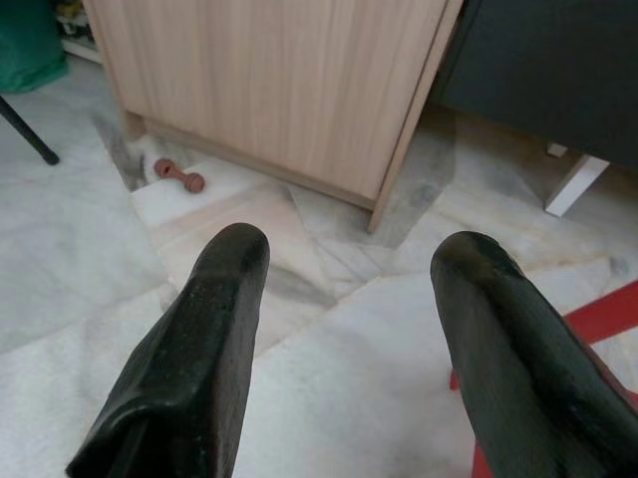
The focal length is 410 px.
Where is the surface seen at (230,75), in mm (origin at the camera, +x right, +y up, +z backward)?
(-149, 275, -678)

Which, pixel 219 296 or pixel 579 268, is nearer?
pixel 219 296

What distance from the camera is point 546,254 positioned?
0.877 meters

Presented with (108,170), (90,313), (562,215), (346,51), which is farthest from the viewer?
(562,215)

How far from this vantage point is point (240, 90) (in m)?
0.693

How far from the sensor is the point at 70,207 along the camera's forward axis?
783 millimetres

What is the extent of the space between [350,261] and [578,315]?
0.418m

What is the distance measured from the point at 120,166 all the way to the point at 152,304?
1.129 feet

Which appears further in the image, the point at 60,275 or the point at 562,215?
the point at 562,215

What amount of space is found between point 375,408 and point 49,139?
86.3cm

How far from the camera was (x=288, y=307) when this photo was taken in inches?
27.97

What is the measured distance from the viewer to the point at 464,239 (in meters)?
0.100

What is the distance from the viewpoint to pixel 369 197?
76.8 cm

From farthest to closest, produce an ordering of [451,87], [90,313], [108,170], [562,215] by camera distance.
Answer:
[562,215] > [108,170] > [451,87] > [90,313]

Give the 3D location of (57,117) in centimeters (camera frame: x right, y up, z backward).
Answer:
(-59.7, 27.8, -91.9)

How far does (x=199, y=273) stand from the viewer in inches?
3.06

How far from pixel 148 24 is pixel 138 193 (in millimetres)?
316

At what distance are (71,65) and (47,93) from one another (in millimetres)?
126

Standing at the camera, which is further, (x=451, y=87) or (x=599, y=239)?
(x=599, y=239)

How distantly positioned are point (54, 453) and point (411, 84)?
69.9 cm

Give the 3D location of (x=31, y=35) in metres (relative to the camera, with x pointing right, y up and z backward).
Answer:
(-0.653, 0.463, -0.918)

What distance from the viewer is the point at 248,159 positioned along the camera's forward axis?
0.839 meters

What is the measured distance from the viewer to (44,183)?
0.810m
